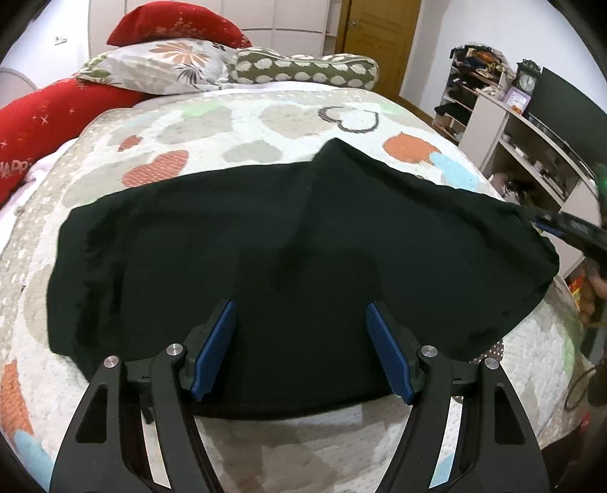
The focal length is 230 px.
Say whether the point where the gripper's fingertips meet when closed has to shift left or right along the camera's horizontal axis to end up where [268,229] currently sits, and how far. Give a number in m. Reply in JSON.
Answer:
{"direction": "left", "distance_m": 0.021}

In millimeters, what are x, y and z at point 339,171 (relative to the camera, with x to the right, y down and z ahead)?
(37, -71, 206)

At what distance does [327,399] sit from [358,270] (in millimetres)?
81

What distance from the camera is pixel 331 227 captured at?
16.3cm

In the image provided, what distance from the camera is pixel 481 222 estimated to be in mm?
193

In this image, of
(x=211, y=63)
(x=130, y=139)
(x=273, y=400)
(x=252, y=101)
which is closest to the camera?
(x=273, y=400)

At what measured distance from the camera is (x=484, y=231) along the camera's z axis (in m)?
0.188

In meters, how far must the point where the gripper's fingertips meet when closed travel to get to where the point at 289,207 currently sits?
0.076

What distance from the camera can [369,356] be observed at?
0.373 ft

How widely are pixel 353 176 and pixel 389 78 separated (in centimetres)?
313.9

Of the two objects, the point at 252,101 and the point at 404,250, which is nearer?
the point at 404,250

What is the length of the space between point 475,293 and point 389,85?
3259 millimetres

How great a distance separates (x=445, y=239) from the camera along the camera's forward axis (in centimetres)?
17.5

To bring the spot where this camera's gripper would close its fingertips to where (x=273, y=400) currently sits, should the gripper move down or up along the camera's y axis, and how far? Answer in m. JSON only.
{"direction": "down", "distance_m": 0.039}

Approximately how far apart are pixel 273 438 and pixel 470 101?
225.9 centimetres

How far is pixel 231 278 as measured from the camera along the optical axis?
0.432ft

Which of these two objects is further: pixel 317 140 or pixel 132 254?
pixel 317 140

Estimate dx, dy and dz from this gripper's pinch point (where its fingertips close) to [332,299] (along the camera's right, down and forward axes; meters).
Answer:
(0.019, -0.005, 0.001)

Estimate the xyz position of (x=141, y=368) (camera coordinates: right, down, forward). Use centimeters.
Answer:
(-5.9, 4.5, 6.4)

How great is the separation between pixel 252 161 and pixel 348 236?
15.1 centimetres

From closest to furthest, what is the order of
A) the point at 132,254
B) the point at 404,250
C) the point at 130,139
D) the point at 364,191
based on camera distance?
the point at 132,254 < the point at 404,250 < the point at 364,191 < the point at 130,139

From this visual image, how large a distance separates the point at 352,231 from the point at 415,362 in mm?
109

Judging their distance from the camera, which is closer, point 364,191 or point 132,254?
point 132,254

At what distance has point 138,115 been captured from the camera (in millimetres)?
348

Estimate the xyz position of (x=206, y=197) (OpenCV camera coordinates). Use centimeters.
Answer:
(-7.1, -3.8, 16.3)

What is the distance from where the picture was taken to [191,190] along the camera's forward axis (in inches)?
6.35

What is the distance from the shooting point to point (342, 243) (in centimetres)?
15.6
